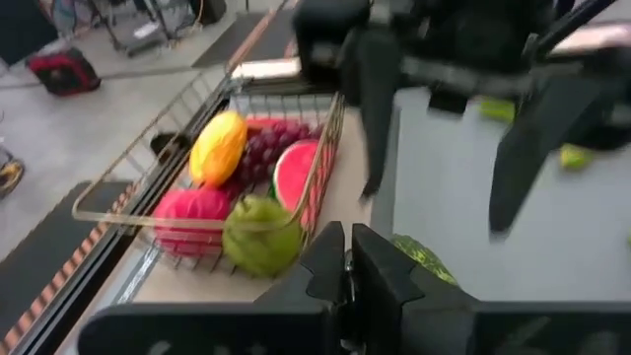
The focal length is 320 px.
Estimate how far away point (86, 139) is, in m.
2.58
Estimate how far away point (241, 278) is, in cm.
31.3
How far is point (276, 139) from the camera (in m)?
0.44
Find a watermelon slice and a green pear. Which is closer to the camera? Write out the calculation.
Watermelon slice: pixel (294, 163), depth ≈ 39.5 cm
Green pear: pixel (261, 250), depth ≈ 29.2 cm
Comparison: 29.2 < 39.5
Closer to the camera: green pear
